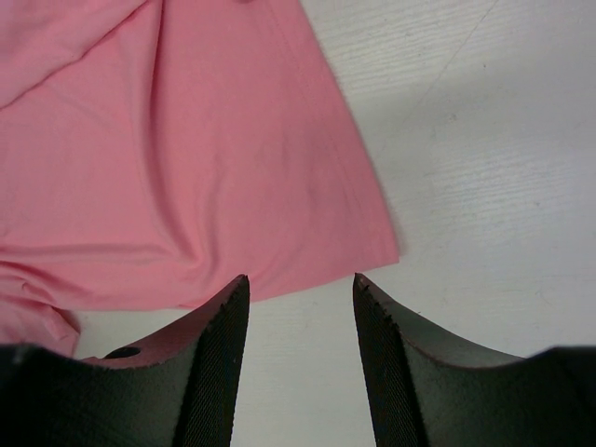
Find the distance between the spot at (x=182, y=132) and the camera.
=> approx. 10.5 in
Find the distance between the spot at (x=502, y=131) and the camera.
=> approx. 8.5 in
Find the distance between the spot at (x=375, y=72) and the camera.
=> approx. 8.7 in
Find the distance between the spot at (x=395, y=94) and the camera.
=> approx. 8.8 in
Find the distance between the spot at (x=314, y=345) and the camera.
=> approx. 12.1 in
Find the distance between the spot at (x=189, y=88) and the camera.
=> approx. 10.0 in
